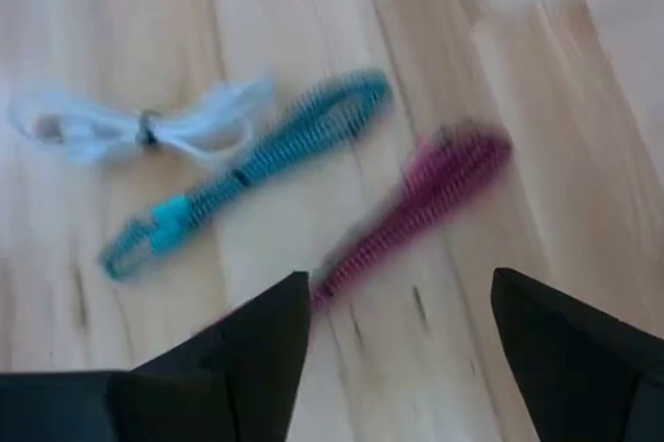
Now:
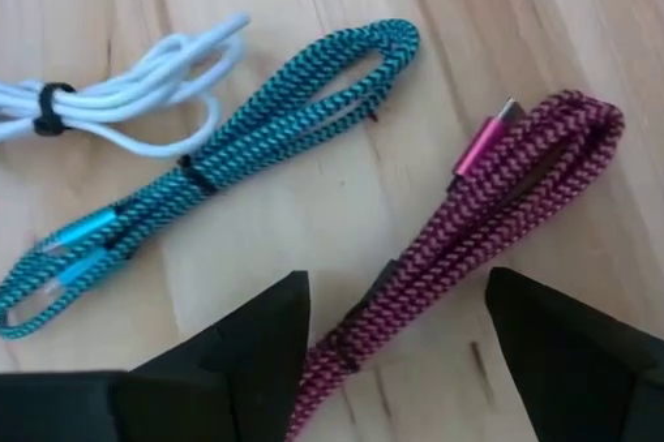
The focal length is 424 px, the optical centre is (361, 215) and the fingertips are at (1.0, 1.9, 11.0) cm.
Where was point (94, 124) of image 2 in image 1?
[173, 137]
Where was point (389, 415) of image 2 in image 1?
[359, 337]
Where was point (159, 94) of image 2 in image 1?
[215, 119]
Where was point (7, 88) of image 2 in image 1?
[119, 114]
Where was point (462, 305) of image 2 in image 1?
[406, 259]
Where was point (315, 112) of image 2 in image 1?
[316, 133]
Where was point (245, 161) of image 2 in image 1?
[270, 163]
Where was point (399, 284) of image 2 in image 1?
[363, 244]
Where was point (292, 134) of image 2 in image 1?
[300, 148]
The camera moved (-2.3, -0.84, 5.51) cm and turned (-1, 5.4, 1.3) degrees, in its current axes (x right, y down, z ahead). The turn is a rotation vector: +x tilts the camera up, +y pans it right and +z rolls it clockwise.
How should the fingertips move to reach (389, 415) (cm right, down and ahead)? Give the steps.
In image 1: (359, 337)
Lens distortion: small
Without the rotation = (359, 337) rotated by (1, -5.4, -1.3) degrees = (322, 330)
Shift in y = 330 - 415 = -85 px
Pixels from centre = 330 - 215 = 115 px
Depth = (focal length * move down - pixels from centre * move ahead) / shift = (424 * (-0.84) - 115 * 5.51) / (-85) = (-356.16 - 633.65) / (-85) = -989.81 / (-85) = 11.6 cm
Right of the camera = (x - centre x) * depth / focal length = (389 - 361) * 11.6 / 424 = 0.8 cm
Down from the camera = (y - centre y) * depth / focal length = (415 - 215) * 11.6 / 424 = 5.5 cm
Offset = (right, down, depth) - fingertips = (0.8, 5.5, 11.6) - (1.0, 1.9, 11.0) = (-0.2, 3.6, 0.6) cm
Would the fingertips close on that exact spot? no
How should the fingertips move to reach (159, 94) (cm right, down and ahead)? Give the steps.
In image 1: (215, 119)
Lens distortion: small, but the parallax is too slight for a reliable depth
Depth by eye ~ 11.7 cm
Right of the camera = (x - centre x) * depth / focal length = (159 - 361) * 11.7 / 424 = -5.6 cm
Down from the camera = (y - centre y) * depth / focal length = (94 - 215) * 11.7 / 424 = -3.3 cm
Offset = (right, down, depth) - fingertips = (-5.6, -3.3, 11.7) - (1.0, 1.9, 11.0) = (-6.6, -5.2, 0.7) cm
Would the fingertips close on that exact spot? no
